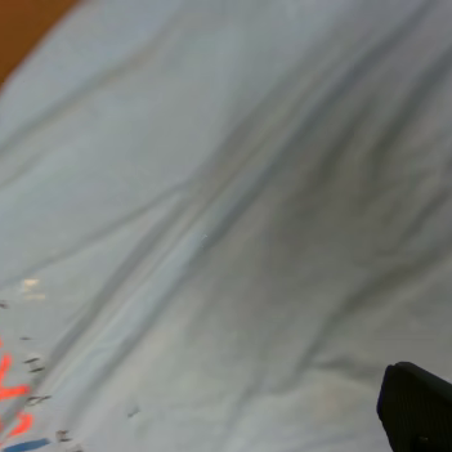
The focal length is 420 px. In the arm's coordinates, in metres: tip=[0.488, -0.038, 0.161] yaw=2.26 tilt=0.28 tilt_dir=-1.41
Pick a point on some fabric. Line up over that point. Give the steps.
Fabric: pixel (259, 206)
Where the gripper would land: (255, 208)
Gap right in the image ≈ 0.001 m
Gap up in the image ≈ 0.002 m
Image right, in the arm's axes = (cos(yaw), sin(yaw)) = (cos(2.26), sin(2.26)) = (-0.636, 0.772)
Image up, in the arm's axes = (-sin(yaw), cos(yaw)) = (-0.772, -0.636)
Move = gap right · image right + gap up · image up = 0.001 · (-0.636, 0.772) + 0.002 · (-0.772, -0.636) = (-0.002, -0.001) m
Goal = tip + move = (0.488, -0.038) + (-0.002, -0.001) = (0.486, -0.039) m
Distance to move = √((-0.002)² + (-0.001)²) = 0.002 m
Lined up before the move (within 0.02 m)? 0.002 < 0.02, so yes
